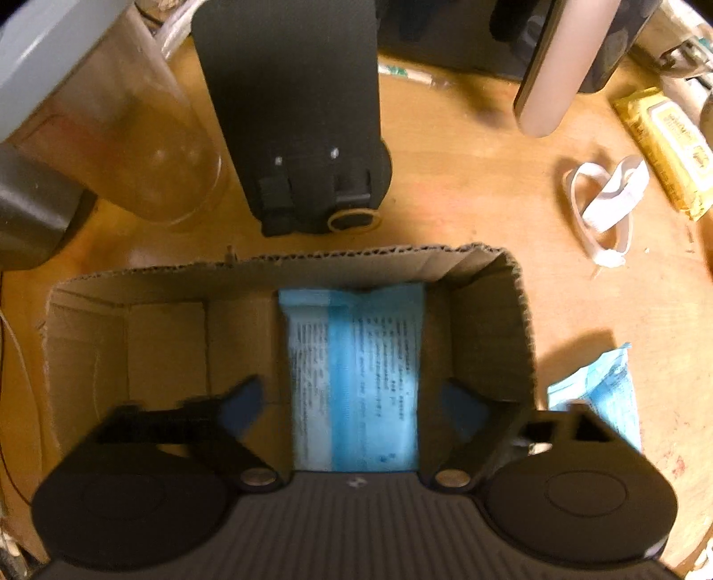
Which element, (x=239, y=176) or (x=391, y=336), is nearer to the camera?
(x=239, y=176)

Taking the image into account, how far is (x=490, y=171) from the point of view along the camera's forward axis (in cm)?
20.2

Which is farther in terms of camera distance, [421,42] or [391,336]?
[421,42]

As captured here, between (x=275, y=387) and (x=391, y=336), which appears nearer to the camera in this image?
(x=391, y=336)

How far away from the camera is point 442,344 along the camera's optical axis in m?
0.180

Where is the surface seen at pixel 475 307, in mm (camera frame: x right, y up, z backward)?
(57, -3, -150)

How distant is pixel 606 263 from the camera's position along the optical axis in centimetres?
18.5

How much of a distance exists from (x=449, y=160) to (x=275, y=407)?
193mm

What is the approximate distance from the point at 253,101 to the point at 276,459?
18.5cm

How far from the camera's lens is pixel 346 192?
152 mm

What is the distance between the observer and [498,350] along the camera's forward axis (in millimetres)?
130

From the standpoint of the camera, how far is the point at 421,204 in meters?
0.200

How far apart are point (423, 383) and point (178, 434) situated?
5.32 inches

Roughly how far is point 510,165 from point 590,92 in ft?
0.442

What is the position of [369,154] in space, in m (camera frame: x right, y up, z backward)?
(0.006, 0.064, -0.135)

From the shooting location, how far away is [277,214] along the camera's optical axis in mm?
154

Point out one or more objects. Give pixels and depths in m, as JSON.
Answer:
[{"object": "black stand", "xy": [299, 134], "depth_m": 0.123}, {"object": "blue tissue pack", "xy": [354, 375], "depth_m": 0.158}, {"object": "open cardboard box", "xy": [147, 272], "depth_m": 0.123}]

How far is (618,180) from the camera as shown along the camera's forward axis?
18.0cm
